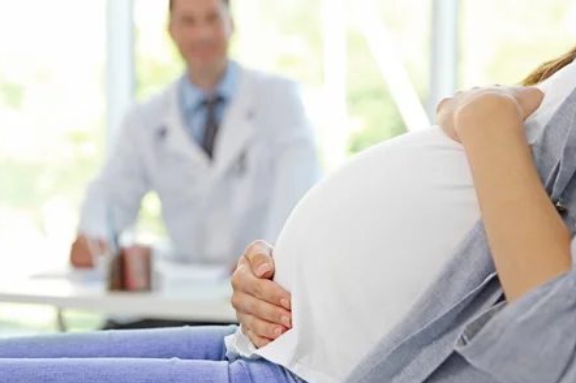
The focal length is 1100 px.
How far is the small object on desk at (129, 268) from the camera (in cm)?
253.5
